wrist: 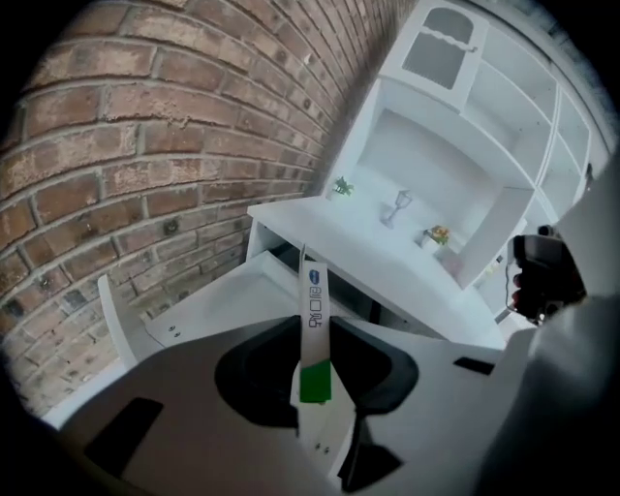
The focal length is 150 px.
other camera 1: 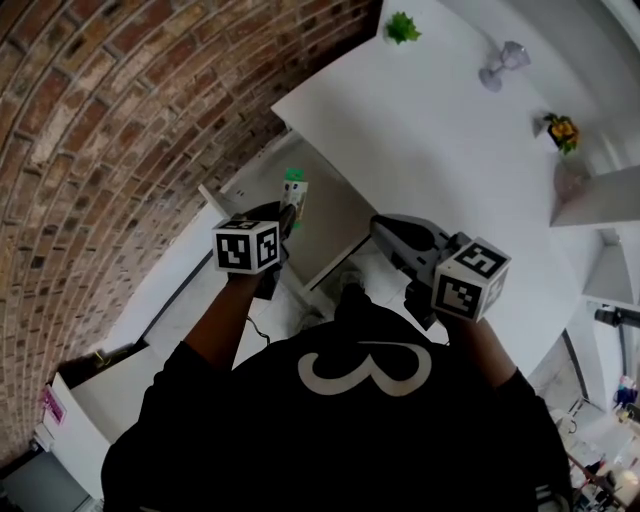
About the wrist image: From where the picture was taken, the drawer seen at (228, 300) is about 282 mm away.
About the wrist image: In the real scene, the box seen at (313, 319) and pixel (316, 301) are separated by 13 mm, point to point.
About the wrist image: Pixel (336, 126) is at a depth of 558 mm.
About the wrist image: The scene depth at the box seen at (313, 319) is 101 mm.
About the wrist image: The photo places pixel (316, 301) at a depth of 107 mm.
